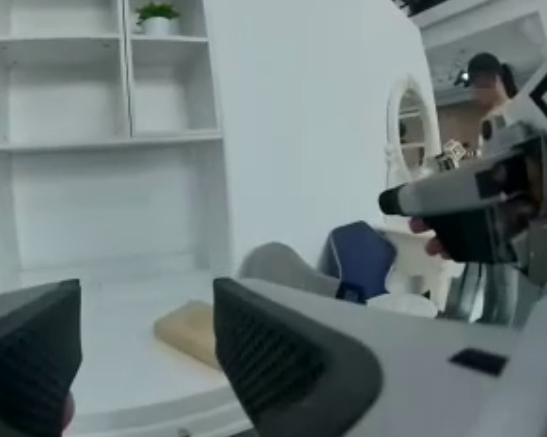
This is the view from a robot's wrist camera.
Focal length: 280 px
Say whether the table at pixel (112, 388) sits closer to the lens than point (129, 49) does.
Yes
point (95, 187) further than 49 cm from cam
Yes
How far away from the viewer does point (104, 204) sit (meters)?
About 0.90 m
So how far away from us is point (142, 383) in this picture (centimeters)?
About 53 cm
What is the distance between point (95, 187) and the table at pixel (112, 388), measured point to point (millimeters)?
About 675 mm
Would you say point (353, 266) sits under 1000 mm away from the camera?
No
